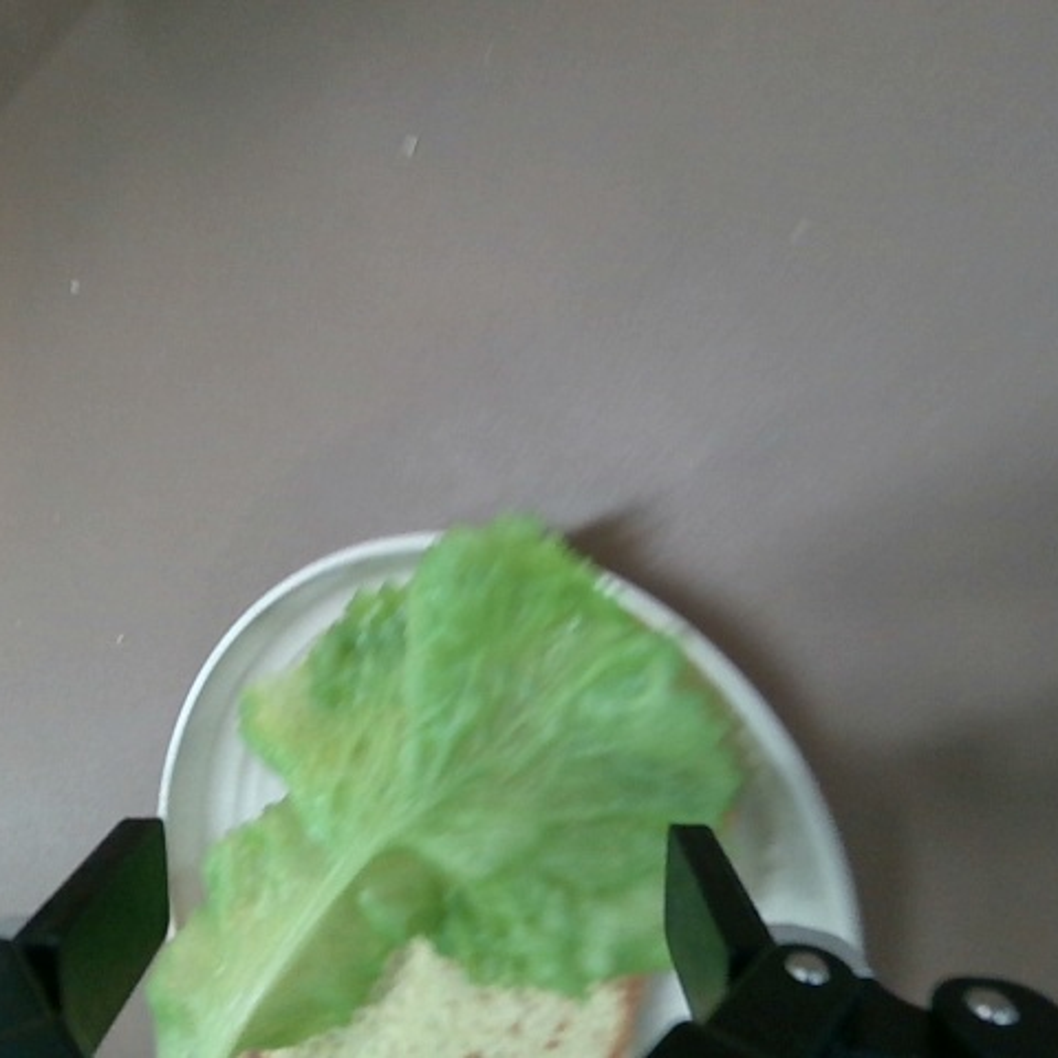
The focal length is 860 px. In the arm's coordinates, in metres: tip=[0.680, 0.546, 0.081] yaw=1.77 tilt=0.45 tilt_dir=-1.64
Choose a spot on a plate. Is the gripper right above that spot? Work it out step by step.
Plate: pixel (781, 838)
Going straight down, the gripper lands at: (513, 780)
Offset right in the picture ≈ 0.059 m
Offset up in the picture ≈ -0.012 m
Picture right, in the arm's axes = (cos(yaw), sin(yaw)) = (cos(1.77), sin(1.77)) = (-0.198, 0.980)
Picture up, in the arm's axes = (-sin(yaw), cos(yaw)) = (-0.980, -0.198)
Move = offset right × picture right + offset up × picture up = 0.059 × (-0.198, 0.980) + (-0.012) × (-0.980, -0.198) = (0.000, 0.060) m
Goal = tip + move = (0.680, 0.546) + (0.000, 0.060) = (0.680, 0.606) m
Length of the move = √(0.000² + 0.060²) = 0.060 m
Lined up (within 0.02 m)? 0.060 ≥ 0.02, so no
